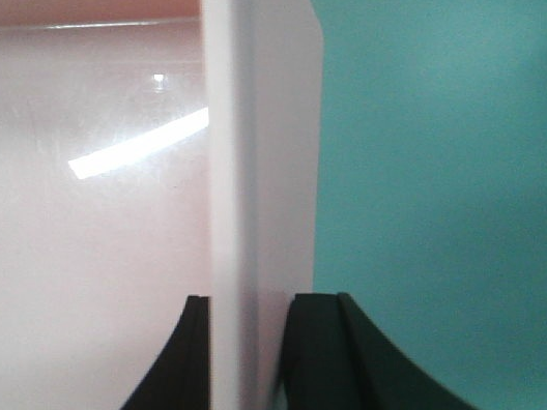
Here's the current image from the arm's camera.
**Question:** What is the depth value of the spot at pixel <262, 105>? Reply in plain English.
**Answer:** It's about 98 millimetres away.

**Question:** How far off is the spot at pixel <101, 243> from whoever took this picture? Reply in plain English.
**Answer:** Approximately 182 millimetres.

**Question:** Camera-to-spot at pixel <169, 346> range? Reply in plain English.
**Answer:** About 89 millimetres.

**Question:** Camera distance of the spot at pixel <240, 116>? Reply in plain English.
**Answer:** Approximately 81 millimetres.

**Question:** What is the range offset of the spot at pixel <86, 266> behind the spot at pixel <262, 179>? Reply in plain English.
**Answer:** by 84 millimetres

